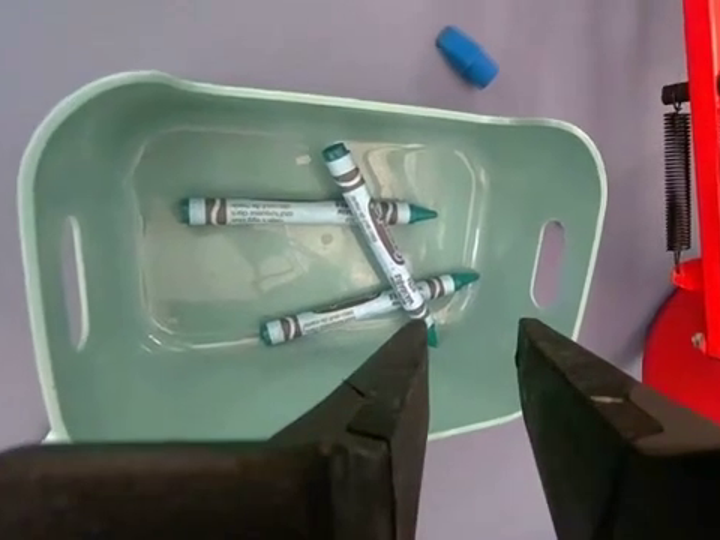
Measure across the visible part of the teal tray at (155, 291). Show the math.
Actual size ≈ 15.5 cm
Edge pixels: (24, 256), (594, 256)
Apparent size = 594 − 24 = 570 px
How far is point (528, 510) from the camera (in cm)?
29.5
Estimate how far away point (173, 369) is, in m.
0.166
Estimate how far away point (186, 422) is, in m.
0.145
